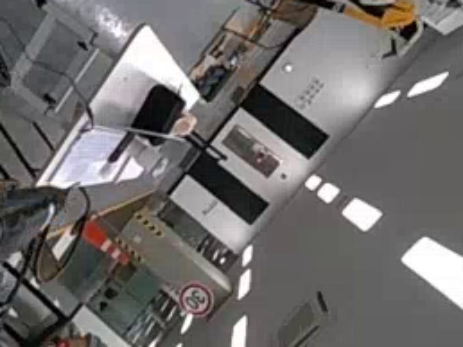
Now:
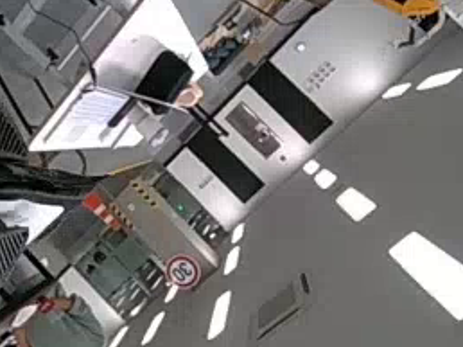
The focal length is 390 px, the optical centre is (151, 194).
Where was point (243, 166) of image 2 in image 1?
[245, 188]
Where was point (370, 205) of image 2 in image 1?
[376, 214]
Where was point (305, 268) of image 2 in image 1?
[320, 285]
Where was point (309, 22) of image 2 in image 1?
[293, 43]
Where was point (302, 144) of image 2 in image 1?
[301, 160]
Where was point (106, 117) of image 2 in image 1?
[106, 153]
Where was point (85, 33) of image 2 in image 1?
[77, 76]
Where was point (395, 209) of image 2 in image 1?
[402, 215]
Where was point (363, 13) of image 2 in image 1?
[345, 29]
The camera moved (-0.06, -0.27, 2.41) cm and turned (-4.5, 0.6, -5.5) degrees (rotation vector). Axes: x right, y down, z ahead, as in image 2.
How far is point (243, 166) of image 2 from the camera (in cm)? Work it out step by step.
Same point in image 1: (245, 188)
Lens distortion: small
Corrected for the turn = (245, 188) rotated by (4.5, -0.6, 5.5) degrees = (243, 166)
Parallax in x = 243 − 243 = 0 px, too small to triangulate
Depth by eye ≈ 935.4 cm
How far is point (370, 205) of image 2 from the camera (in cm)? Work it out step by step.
Same point in image 1: (376, 214)
Lens distortion: small
Corrected for the turn = (376, 214) rotated by (4.5, -0.6, 5.5) degrees = (368, 204)
Parallax in x = 368 − 370 = -2 px, too small to triangulate
Depth by eye ≈ 444.6 cm
